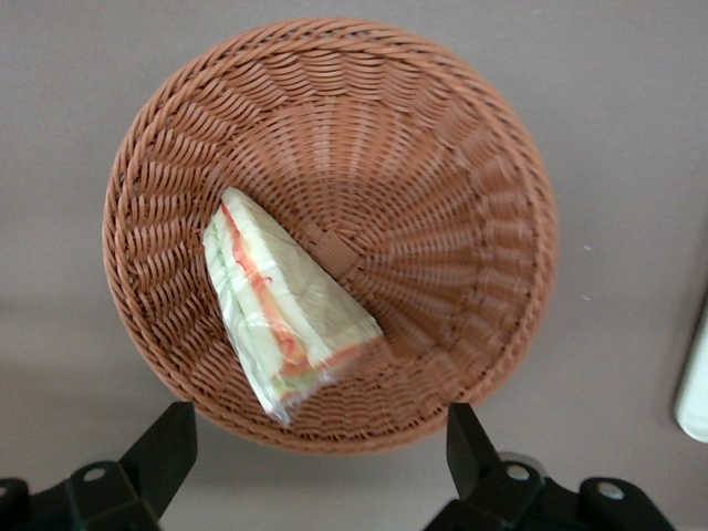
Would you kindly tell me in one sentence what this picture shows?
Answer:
The picture shows a wrapped sandwich in a round woven basket on a grey surface, with the black fingers of a gripper at the bottom.
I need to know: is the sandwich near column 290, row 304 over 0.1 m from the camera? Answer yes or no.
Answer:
Yes.
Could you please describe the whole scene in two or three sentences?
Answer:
A round, reddish-brown woven basket sits on a plain grey surface, with a wedge-shaped sandwich in clear wrapping lying inside it towards the left. Two black gripper fingers reach in from the bottom edge of the photo. Part of a pale, rounded object is visible at the right edge.
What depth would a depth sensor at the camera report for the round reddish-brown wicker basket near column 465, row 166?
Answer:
0.294 m.
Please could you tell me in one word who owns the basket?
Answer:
Unknown
